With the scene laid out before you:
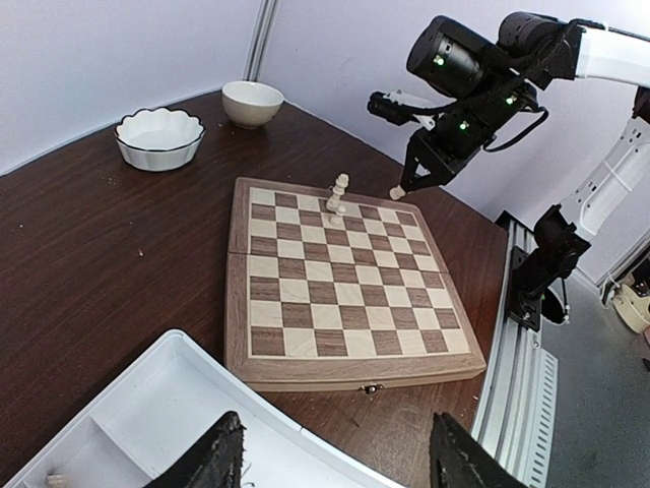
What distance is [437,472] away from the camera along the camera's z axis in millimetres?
82

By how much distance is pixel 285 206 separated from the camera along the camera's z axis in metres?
0.44

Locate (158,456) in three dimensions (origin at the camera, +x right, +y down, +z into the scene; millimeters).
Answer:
(-140, 162, 215)

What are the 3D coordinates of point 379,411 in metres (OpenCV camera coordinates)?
(0.044, 0.155, 0.311)

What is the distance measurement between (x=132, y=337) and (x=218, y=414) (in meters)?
0.11

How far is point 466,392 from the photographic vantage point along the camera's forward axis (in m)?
0.35

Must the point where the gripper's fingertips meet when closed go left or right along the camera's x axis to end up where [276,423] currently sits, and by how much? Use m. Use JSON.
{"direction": "left", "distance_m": 0.047}

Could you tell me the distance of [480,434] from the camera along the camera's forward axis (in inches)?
12.54

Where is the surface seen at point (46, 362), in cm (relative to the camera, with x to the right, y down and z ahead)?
(-26.5, 9.9, 22.5)

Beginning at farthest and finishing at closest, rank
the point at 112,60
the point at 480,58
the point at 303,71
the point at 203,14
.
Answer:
the point at 303,71
the point at 203,14
the point at 112,60
the point at 480,58

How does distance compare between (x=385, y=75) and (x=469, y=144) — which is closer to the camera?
(x=469, y=144)

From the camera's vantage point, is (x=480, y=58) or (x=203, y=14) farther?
(x=203, y=14)

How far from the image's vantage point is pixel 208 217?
415 millimetres

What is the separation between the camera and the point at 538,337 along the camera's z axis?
45.5cm

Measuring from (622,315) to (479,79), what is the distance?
684mm

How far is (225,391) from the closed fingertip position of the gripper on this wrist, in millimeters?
208

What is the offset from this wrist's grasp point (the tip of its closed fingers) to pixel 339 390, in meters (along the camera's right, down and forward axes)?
(0.004, 0.080, 0.221)

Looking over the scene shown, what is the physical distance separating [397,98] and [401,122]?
0.03 metres

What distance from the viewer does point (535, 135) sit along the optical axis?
0.57m

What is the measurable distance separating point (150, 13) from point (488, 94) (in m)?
0.56

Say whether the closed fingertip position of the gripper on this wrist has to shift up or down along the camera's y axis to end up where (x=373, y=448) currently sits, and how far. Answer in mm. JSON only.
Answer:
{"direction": "down", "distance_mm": 127}

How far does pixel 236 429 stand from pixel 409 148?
34.8cm

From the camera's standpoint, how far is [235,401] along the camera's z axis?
270mm

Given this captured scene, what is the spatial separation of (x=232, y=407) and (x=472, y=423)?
10.06 inches

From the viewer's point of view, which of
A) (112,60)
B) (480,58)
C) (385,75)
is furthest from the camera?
(385,75)

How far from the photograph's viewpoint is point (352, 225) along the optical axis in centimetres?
45.3

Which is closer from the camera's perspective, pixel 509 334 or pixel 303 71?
pixel 509 334
